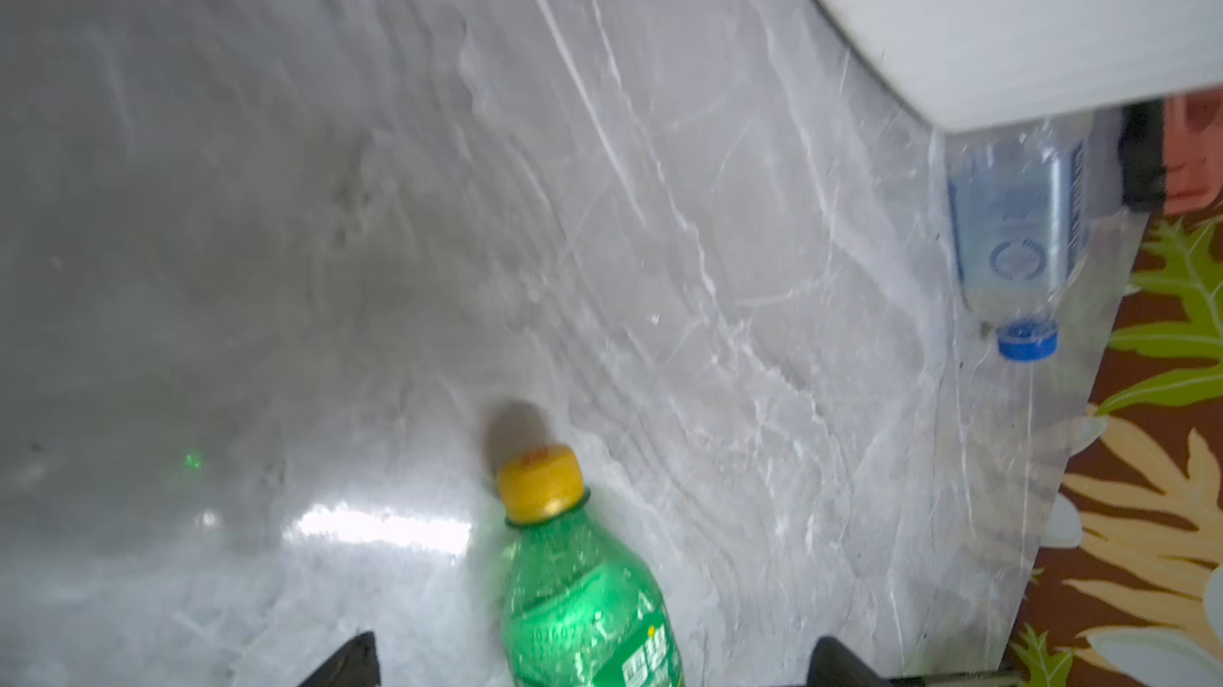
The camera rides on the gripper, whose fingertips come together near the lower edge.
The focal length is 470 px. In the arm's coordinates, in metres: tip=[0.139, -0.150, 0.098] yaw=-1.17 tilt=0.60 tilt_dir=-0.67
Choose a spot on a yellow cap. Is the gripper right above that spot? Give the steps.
Yellow cap: at (538, 480)
Going straight down, the gripper lands at: (456, 510)
Offset right in the picture ≈ 0.021 m
Offset up in the picture ≈ 0.015 m
Picture right, in the arm's axes = (cos(yaw), sin(yaw)) = (cos(-1.17), sin(-1.17)) = (0.390, -0.921)
Picture up, in the arm's axes = (-sin(yaw), cos(yaw)) = (0.921, 0.390)
Move = offset right · picture right + offset up · picture up = 0.021 · (0.390, -0.921) + 0.015 · (0.921, 0.390) = (0.022, -0.013) m
Goal = tip + move = (0.139, -0.150) + (0.022, -0.013) = (0.161, -0.163) m
Length of the move = √(0.022² + (-0.013)²) = 0.026 m
Lined up (within 0.02 m)? 0.026 ≥ 0.02, so no
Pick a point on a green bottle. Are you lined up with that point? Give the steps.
Green bottle: at (589, 638)
Going straight down, the gripper lands at: (456, 510)
Offset right in the picture ≈ 0.027 m
Offset up in the picture ≈ -0.030 m
Picture right, in the arm's axes = (cos(yaw), sin(yaw)) = (cos(-1.17), sin(-1.17)) = (0.390, -0.921)
Picture up, in the arm's axes = (-sin(yaw), cos(yaw)) = (0.921, 0.390)
Move = offset right · picture right + offset up · picture up = 0.027 · (0.390, -0.921) + (-0.030) · (0.921, 0.390) = (-0.017, -0.037) m
Goal = tip + move = (0.139, -0.150) + (-0.017, -0.037) = (0.122, -0.187) m
Length of the move = √((-0.017)² + (-0.037)²) = 0.041 m
Lined up (within 0.02 m)? 0.041 ≥ 0.02, so no
